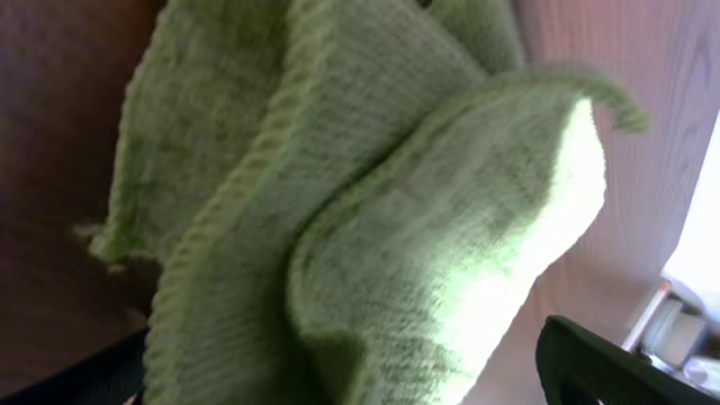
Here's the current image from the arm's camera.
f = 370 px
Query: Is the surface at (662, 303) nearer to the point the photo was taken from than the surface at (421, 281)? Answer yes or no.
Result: no
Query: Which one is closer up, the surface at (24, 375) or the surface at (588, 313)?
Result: the surface at (24, 375)
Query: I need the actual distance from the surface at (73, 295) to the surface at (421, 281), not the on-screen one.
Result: 0.081 meters
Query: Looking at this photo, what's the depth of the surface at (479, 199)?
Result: 0.097 meters
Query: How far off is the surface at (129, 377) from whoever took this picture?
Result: 0.070 meters
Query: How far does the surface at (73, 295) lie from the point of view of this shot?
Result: 0.077 meters
